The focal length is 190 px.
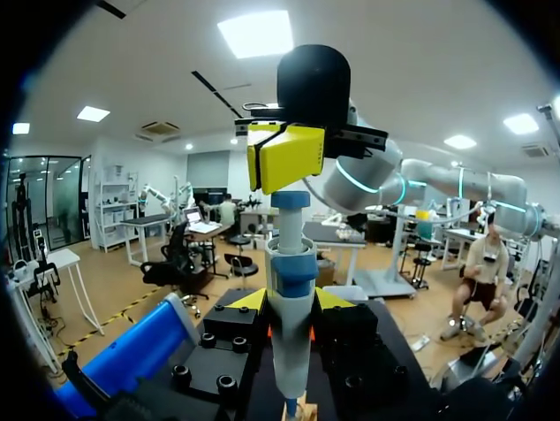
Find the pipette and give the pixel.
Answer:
(289, 338)

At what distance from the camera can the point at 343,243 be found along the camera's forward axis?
5.603 ft

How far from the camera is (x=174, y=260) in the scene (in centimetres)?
136.9

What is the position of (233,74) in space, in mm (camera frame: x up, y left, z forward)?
(1641, 577, 1781)

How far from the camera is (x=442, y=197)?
175.21 inches

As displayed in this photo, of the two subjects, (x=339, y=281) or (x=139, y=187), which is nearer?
(x=339, y=281)

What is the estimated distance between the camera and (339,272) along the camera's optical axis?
8.902ft

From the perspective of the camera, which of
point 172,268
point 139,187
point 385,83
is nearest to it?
point 172,268

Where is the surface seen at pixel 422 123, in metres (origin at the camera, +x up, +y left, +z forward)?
(1.601, -2.496, 2.349)

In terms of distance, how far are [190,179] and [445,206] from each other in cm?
806.4

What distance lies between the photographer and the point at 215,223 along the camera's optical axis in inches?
94.83

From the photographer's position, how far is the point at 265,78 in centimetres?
191.1

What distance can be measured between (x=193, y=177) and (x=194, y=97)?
361.4 cm

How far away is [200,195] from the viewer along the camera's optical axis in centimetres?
550.2

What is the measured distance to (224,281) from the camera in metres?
2.357

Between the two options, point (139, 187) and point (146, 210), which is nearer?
point (139, 187)

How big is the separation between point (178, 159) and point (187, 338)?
6.533 metres

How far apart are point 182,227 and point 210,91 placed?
1.939 metres
